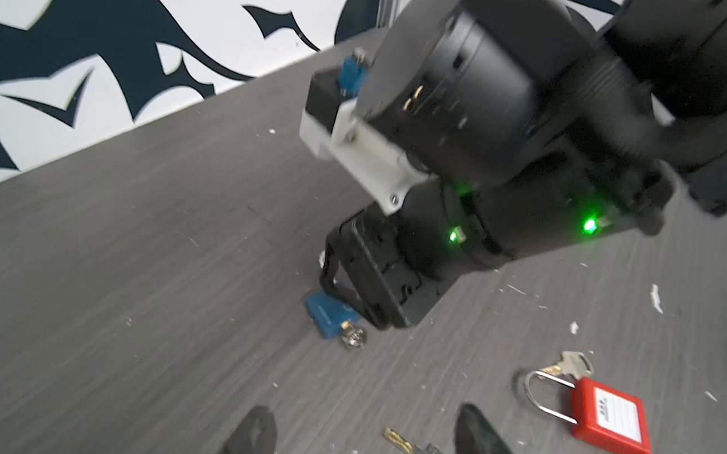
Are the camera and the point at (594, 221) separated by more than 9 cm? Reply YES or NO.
YES
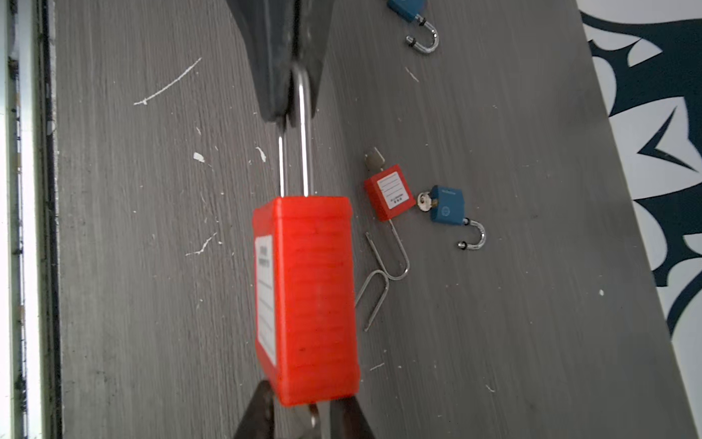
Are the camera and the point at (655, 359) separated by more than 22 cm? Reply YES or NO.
YES
